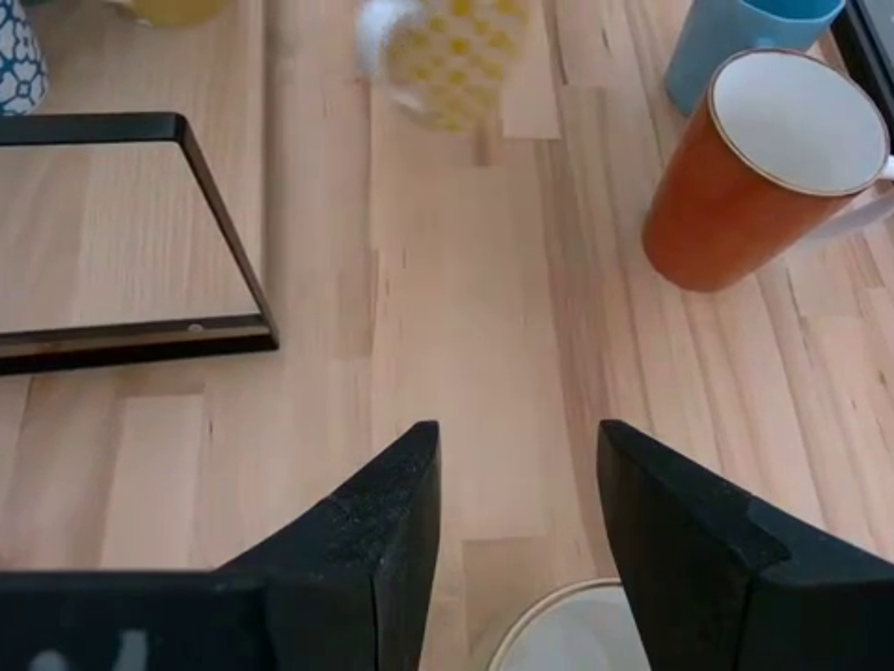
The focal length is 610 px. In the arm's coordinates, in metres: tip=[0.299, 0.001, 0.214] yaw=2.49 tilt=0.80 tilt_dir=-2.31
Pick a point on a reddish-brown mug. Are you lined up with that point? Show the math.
Reddish-brown mug: pixel (785, 148)
Spot straight below the gripper: (452, 558)
Offset right in the picture ≈ 0.152 m
Offset up in the picture ≈ 0.181 m
Picture right, in the arm's axes = (cos(yaw), sin(yaw)) = (cos(2.49), sin(2.49)) = (-0.795, 0.606)
Picture up, in the arm's axes = (-sin(yaw), cos(yaw)) = (-0.606, -0.795)
Move = offset right × picture right + offset up × picture up = 0.152 × (-0.795, 0.606) + 0.181 × (-0.606, -0.795) = (-0.231, -0.052) m
Goal = tip + move = (0.299, 0.001) + (-0.231, -0.052) = (0.068, -0.051) m
Distance to move = √((-0.231)² + (-0.052)²) = 0.237 m
Lined up (within 0.02 m)? 0.237 ≥ 0.02, so no
